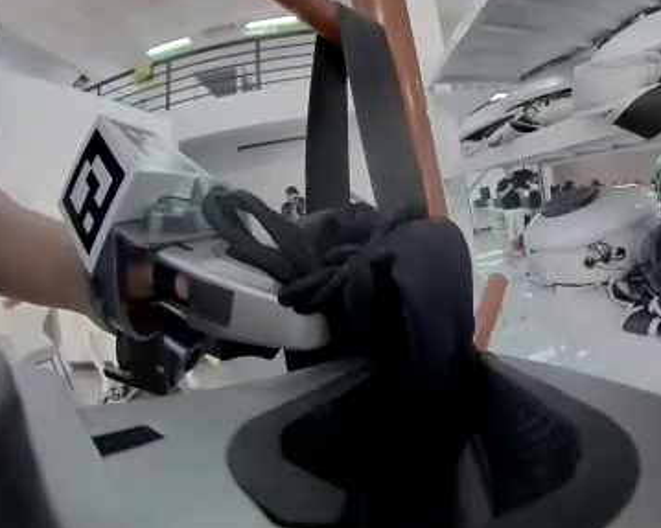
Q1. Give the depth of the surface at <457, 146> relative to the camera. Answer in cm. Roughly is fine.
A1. Around 115 centimetres.

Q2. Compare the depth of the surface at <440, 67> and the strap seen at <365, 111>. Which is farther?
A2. The surface at <440, 67>.

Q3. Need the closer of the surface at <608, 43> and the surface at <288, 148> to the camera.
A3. The surface at <608, 43>.

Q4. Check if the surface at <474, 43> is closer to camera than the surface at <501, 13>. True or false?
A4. False.

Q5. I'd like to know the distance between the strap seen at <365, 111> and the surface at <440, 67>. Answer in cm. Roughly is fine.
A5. Around 111 centimetres.

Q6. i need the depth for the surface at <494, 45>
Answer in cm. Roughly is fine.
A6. Around 68 centimetres.

